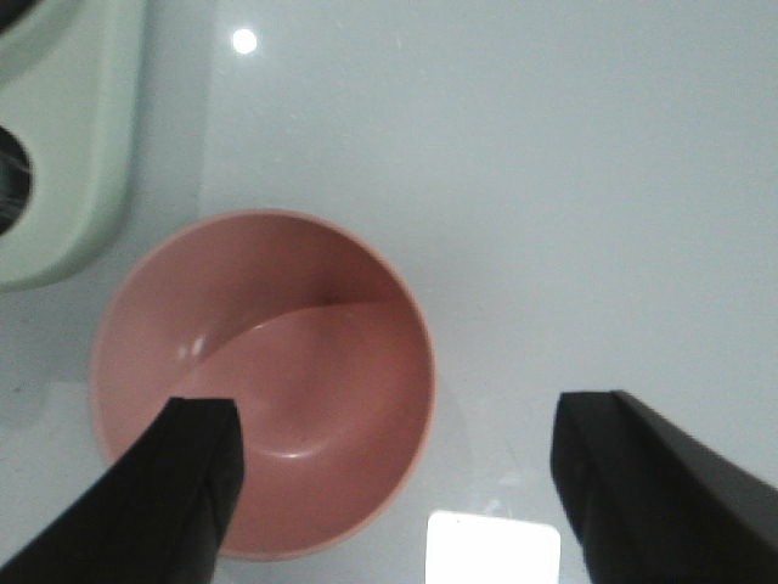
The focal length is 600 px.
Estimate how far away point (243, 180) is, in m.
0.305
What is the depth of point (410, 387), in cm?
25.5
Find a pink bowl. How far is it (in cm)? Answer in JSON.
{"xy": [269, 310], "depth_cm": 28.1}
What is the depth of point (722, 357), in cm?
29.3
